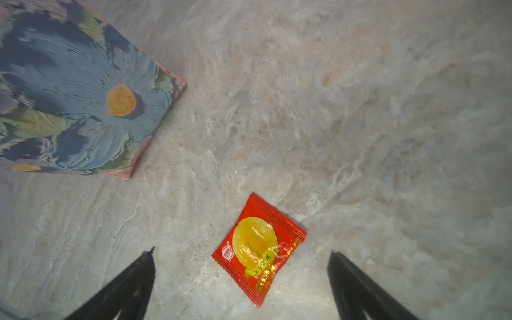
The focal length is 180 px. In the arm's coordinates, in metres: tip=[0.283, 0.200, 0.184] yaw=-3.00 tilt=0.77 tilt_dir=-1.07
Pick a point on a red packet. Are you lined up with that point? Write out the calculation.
Red packet: pixel (264, 238)
Where the gripper would land if lowered vertically: (277, 230)
Error right in the image ~ -0.017 m
Error up in the image ~ -0.010 m
Image right, in the arm's axes = (cos(yaw), sin(yaw)) = (cos(-3.00), sin(-3.00)) = (-0.990, -0.141)
Image up, in the arm's axes = (-sin(yaw), cos(yaw)) = (0.141, -0.990)
Move = error right * image right + error up * image up = -0.017 * (-0.990, -0.141) + (-0.010) * (0.141, -0.990) = (0.015, 0.012) m
Goal = tip + move = (0.283, 0.200) + (0.015, 0.012) = (0.298, 0.212) m
Distance to move = sqrt(0.015**2 + 0.012**2) = 0.019 m
Lined up (within 0.02 m)? 0.019 < 0.02, so yes
